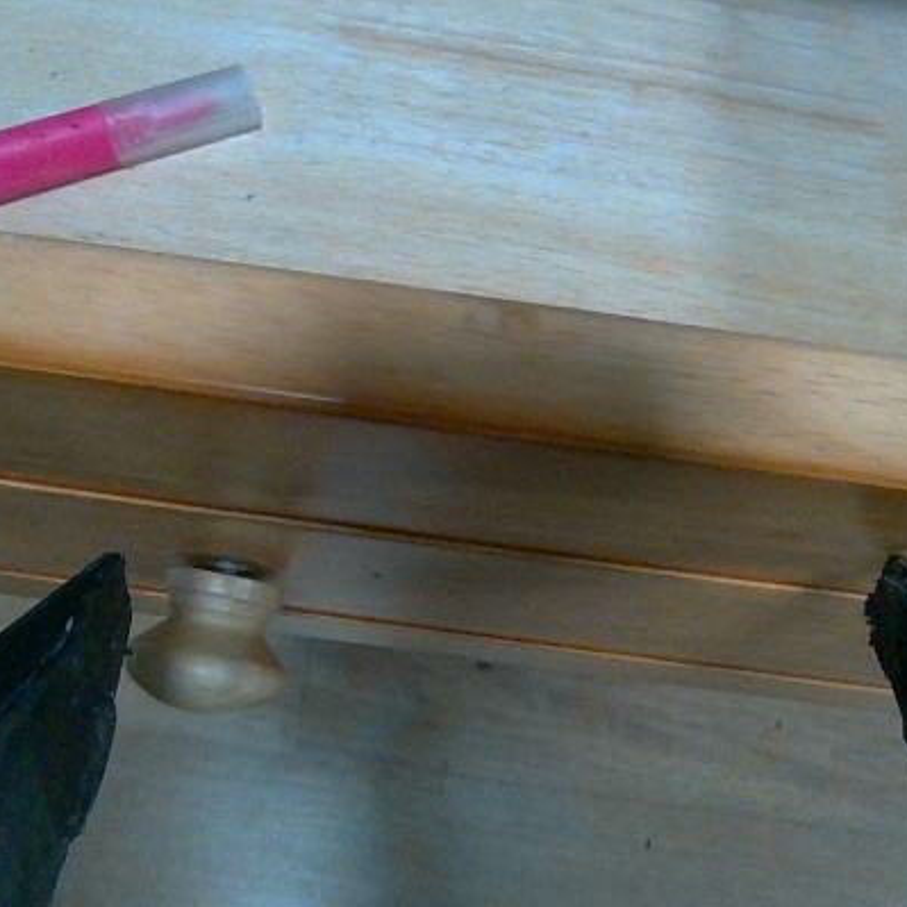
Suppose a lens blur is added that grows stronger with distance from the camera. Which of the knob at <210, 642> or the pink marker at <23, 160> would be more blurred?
the pink marker
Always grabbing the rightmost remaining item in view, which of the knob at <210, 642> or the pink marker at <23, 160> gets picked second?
the pink marker
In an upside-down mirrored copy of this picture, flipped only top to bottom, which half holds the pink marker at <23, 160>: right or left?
left
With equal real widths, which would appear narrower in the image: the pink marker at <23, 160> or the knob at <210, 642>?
the pink marker
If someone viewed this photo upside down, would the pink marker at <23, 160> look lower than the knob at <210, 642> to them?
yes
